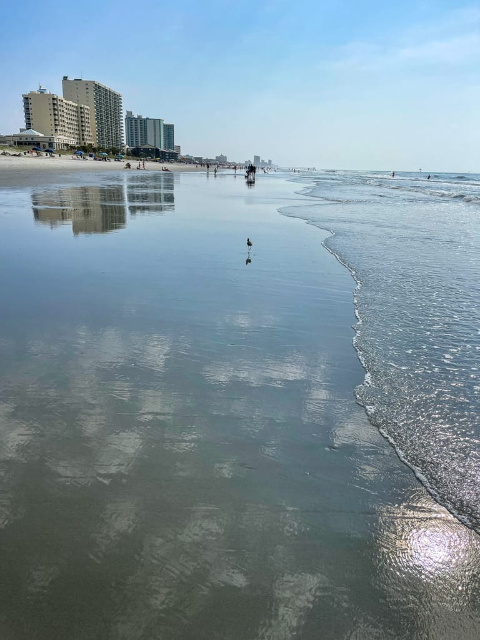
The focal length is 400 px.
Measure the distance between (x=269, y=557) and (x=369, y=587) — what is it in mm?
552

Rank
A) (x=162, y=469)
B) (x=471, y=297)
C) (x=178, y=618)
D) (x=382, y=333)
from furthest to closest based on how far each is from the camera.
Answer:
1. (x=471, y=297)
2. (x=382, y=333)
3. (x=162, y=469)
4. (x=178, y=618)

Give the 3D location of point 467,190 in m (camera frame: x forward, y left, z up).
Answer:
(47.69, -27.19, 15.48)

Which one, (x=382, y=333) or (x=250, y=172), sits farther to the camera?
(x=250, y=172)

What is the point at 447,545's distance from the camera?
2422 millimetres

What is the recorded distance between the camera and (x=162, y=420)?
11.4 feet

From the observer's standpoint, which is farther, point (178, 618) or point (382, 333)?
point (382, 333)

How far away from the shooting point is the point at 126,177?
162 ft

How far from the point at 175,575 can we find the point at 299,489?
1026 millimetres

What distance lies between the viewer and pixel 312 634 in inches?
75.4

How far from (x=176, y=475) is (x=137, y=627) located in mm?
1018

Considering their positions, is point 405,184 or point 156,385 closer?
point 156,385

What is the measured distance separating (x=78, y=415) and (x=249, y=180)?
54675 mm

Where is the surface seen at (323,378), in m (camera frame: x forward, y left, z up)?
(4.34, -0.91, -0.63)

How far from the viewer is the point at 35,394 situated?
376 cm

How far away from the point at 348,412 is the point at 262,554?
1.77 m

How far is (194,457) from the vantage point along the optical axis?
3.04m

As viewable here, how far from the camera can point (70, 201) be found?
1955cm

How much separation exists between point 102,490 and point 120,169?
8485 centimetres

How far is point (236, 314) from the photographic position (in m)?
6.04

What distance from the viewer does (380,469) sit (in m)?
3.05

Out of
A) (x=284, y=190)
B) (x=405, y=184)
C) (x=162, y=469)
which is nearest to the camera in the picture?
(x=162, y=469)

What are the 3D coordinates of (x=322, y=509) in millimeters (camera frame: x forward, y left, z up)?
(2648, -549, -1258)
